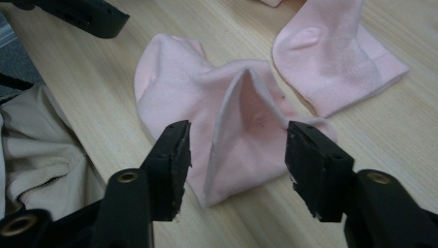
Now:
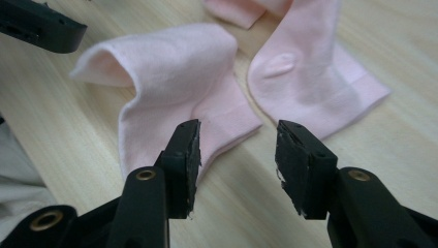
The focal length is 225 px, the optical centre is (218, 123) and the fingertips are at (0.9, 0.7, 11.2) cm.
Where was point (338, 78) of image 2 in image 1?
[361, 50]
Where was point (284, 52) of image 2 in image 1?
[310, 26]
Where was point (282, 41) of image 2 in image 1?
[308, 17]
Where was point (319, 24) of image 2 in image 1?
out of view
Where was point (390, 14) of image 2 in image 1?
[413, 0]
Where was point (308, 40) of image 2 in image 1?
[334, 15]
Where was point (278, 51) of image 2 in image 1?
[304, 25]
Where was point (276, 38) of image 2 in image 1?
[302, 14]
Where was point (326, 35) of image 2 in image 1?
[354, 8]
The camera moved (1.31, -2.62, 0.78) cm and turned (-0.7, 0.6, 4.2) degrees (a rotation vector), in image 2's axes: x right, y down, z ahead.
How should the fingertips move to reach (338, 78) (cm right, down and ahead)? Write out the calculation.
Same point in image 1: (361, 50)
Lens distortion: small
Corrected for the turn = (361, 50) rotated by (0.7, -0.6, -4.2) degrees = (353, 37)
Shift in y = 37 - 78 = -41 px
Pixels from centre = 37 - 123 = -86 px
Depth = (focal length * move down - pixels from centre * move ahead) / shift = (225 * (-2.62) - (-86) * 0.78) / (-41) = (-589.5 - (-67.08)) / (-41) = -522.42 / (-41) = 12.7 cm
Right of the camera = (x - centre x) * depth / focal length = (338 - 218) * 12.7 / 225 = 6.8 cm
Down from the camera = (y - centre y) * depth / focal length = (78 - 123) * 12.7 / 225 = -2.5 cm
From the fingertips = (right, down, depth) - fingertips = (6.8, -2.5, 12.7) - (0.9, 0.7, 11.2) = (5.9, -3.2, 1.5) cm
Between the fingers? no
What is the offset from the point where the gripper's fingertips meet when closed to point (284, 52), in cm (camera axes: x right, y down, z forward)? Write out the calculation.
Same point in image 1: (310, 26)
Lens distortion: small
Corrected for the turn = (310, 26) rotated by (0.7, -0.6, -4.2) degrees = (300, 17)
Shift in y = 17 - 52 = -35 px
Pixels from centre = 17 - 123 = -106 px
Depth = (focal length * move down - pixels from centre * move ahead) / shift = (225 * (-2.62) - (-106) * 0.78) / (-35) = (-589.5 - (-82.68)) / (-35) = -506.82 / (-35) = 14.5 cm
Right of the camera = (x - centre x) * depth / focal length = (284 - 218) * 14.5 / 225 = 4.3 cm
Down from the camera = (y - centre y) * depth / focal length = (52 - 123) * 14.5 / 225 = -4.6 cm
From the fingertips = (right, down, depth) - fingertips = (4.3, -4.6, 14.5) - (0.9, 0.7, 11.2) = (3.4, -5.3, 3.3) cm
Between the fingers? no
